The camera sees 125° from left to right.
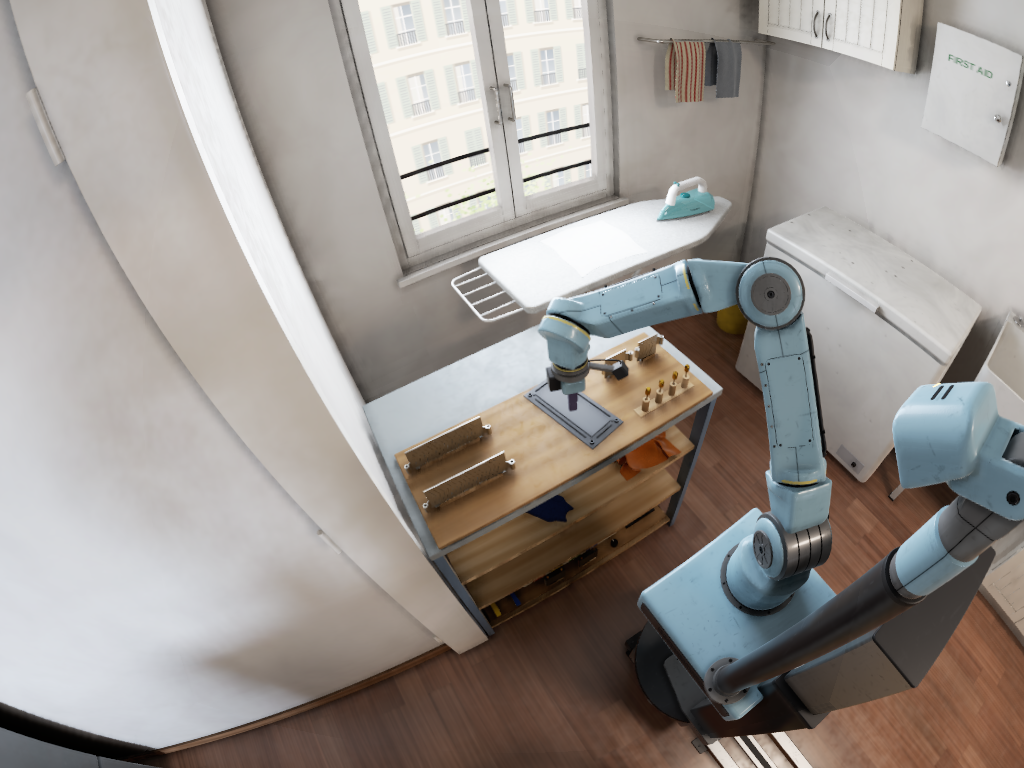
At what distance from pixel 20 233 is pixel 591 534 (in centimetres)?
155.9

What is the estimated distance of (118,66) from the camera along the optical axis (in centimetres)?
23.2

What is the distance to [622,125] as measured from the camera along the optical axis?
5.513 feet

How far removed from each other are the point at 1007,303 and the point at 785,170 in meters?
1.337

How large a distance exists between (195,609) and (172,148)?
89.2cm

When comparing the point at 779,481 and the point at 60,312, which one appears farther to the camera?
the point at 779,481

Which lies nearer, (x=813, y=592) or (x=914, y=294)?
(x=813, y=592)

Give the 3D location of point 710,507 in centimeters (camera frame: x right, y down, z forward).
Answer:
(82.2, 51.2, 178.3)

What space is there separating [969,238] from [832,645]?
2.049m

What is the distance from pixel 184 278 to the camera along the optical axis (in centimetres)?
38.7

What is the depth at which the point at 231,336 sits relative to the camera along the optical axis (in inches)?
17.84

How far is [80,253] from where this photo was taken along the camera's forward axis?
1.098ft

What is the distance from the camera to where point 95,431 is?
450mm

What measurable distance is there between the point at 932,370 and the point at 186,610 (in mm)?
2253

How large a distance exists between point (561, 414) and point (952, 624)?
3.081 feet

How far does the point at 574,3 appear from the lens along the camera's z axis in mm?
3765

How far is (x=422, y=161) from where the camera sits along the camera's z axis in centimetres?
426.7

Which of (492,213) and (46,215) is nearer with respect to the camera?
(46,215)

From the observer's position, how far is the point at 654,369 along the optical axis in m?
1.223

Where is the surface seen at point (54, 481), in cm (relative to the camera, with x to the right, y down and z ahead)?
(-66.5, 14.2, 44.1)

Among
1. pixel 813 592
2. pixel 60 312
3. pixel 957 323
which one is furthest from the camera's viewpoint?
pixel 957 323

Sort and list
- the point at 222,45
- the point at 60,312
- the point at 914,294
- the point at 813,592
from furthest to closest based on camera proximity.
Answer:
the point at 914,294 > the point at 222,45 > the point at 813,592 > the point at 60,312

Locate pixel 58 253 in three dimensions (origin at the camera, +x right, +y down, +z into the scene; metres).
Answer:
(-0.480, -0.138, 0.318)
